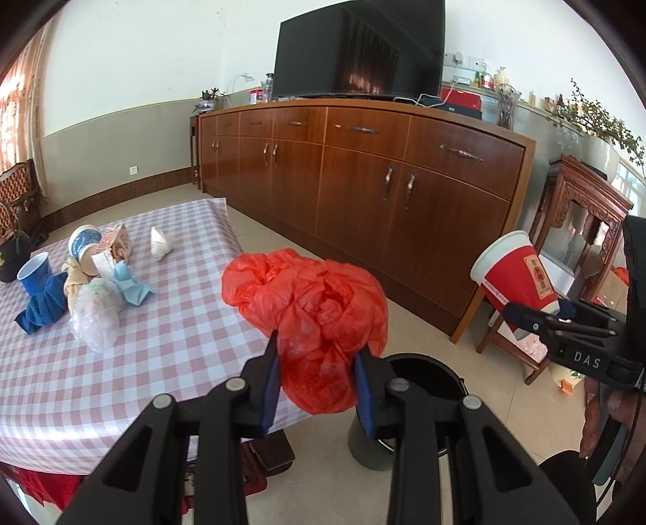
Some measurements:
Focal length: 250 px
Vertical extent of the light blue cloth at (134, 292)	49 mm.
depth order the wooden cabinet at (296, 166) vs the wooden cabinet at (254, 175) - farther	The wooden cabinet at (254, 175).
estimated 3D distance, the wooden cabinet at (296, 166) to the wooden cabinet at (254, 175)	391 mm.
